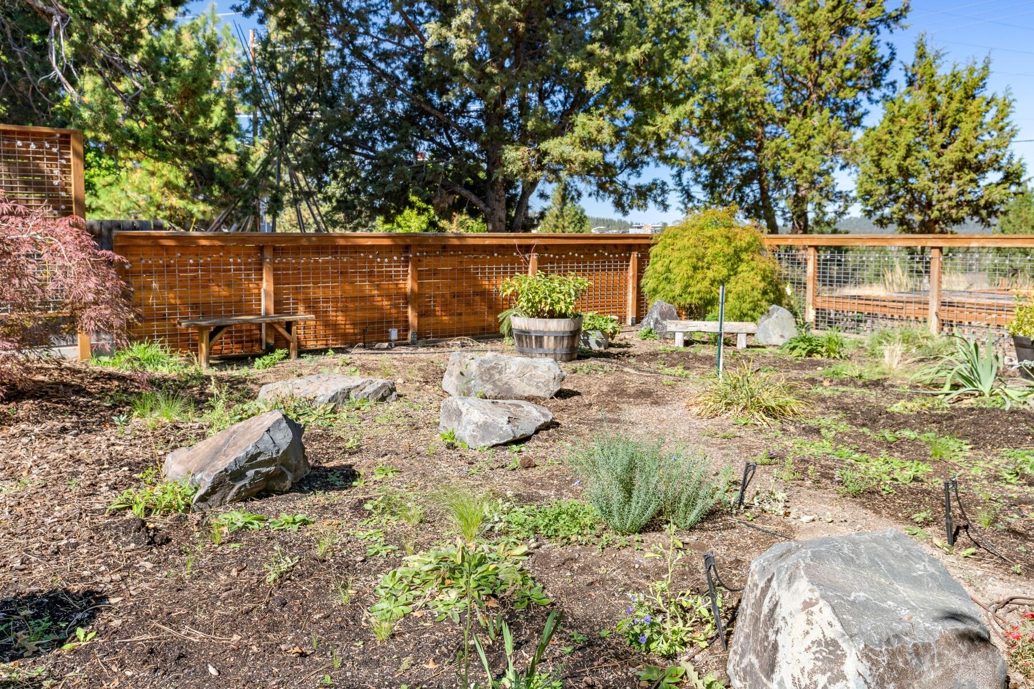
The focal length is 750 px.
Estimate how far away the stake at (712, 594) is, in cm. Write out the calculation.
Edges: (707, 552), (725, 649)
Actual span: about 27.0 cm
Span in pixels = sqrt((725 - 707)^2 + (649 - 552)^2) = 99 px
Depth = focal length * actual span / span in pixels = 750 * 27.0 / 99 = 204.5 cm
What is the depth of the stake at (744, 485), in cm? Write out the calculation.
Edges: (752, 462), (738, 507)
Actual span: about 19.6 cm
Span in pixels = sqrt((752 - 738)^2 + (507 - 462)^2) = 47 px
Depth = focal length * actual span / span in pixels = 750 * 19.6 / 47 = 312.8 cm
